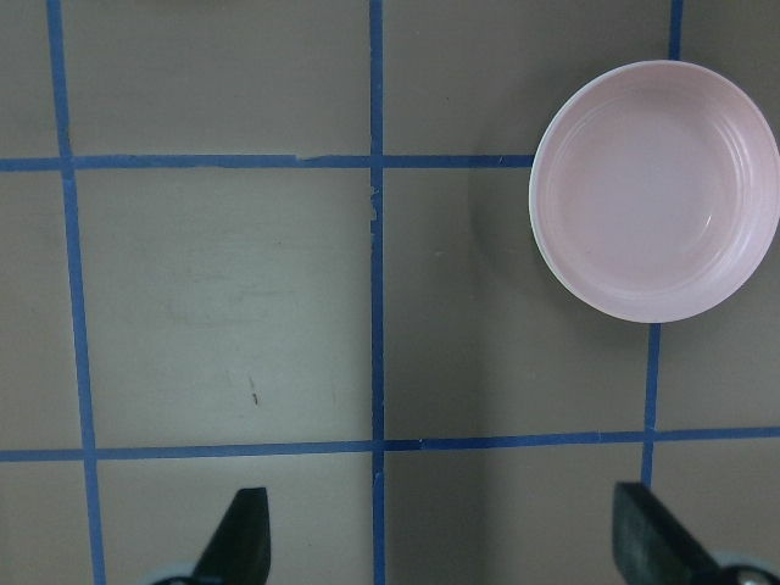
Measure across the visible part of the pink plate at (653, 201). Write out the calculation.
Real span ≈ 20.3 cm
Edge pixels: (654, 61), (654, 321)
Span in the image = 321 - 61 = 260 px
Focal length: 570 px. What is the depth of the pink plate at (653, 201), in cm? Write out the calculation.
Depth = focal length × real span / span in the image = 570 × 20.3 / 260 = 44.5 cm
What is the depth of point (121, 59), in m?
0.44
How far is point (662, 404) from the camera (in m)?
0.50
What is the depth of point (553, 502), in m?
0.51
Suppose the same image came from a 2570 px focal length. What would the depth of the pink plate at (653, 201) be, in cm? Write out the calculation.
Depth = focal length × real span / span in the image = 2570 × 20.3 / 260 = 200.7 cm
